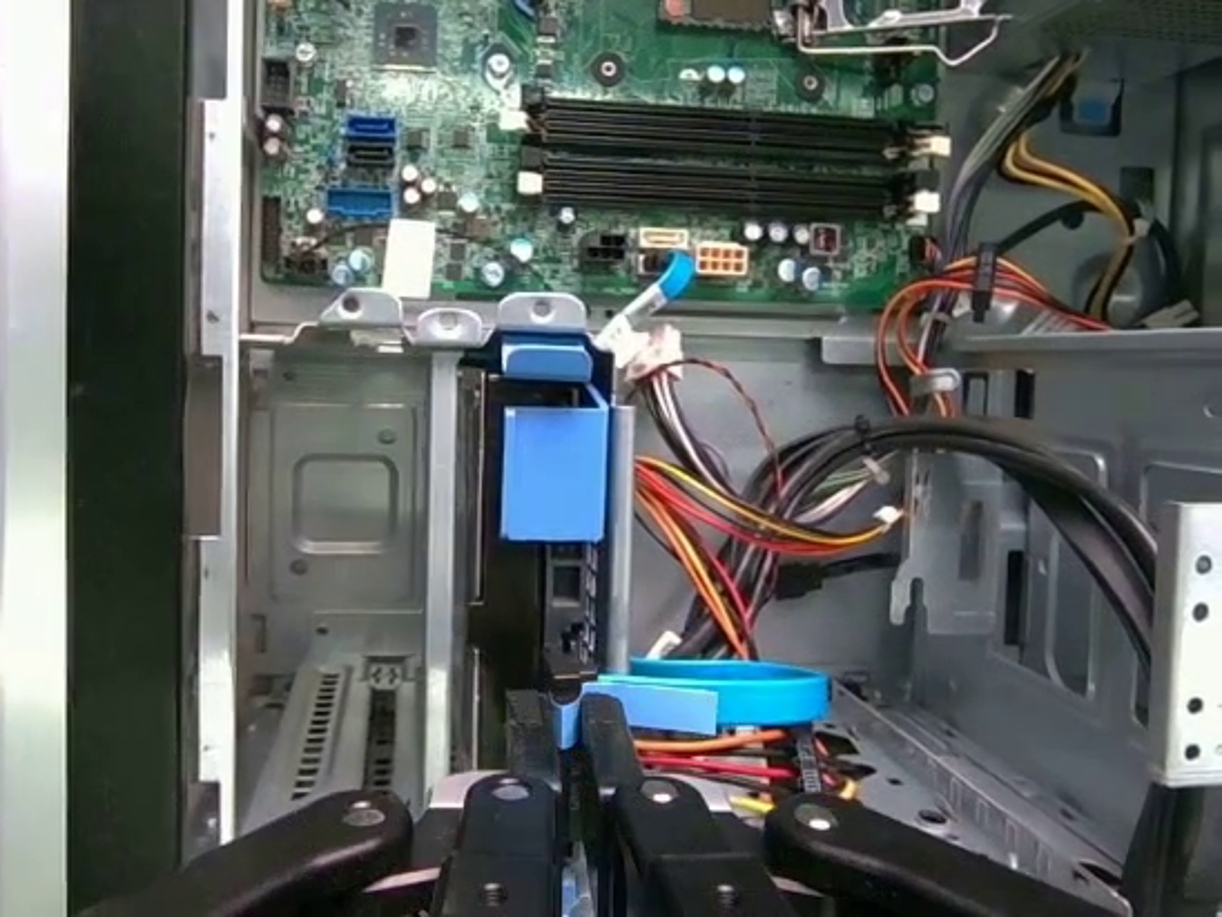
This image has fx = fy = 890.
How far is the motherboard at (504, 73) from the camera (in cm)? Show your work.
Physical size ≈ 24.1 cm
Edges: (259, 71), (935, 77)
Size in the image = √((935 - 259)² + (77 - 71)²) = 676 px
Distance from the camera = focal length × physical size / size in the image = 890 × 24.1 / 676 = 31.7 cm
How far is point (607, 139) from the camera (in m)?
0.30
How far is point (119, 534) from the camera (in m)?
0.15
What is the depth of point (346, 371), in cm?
31.6
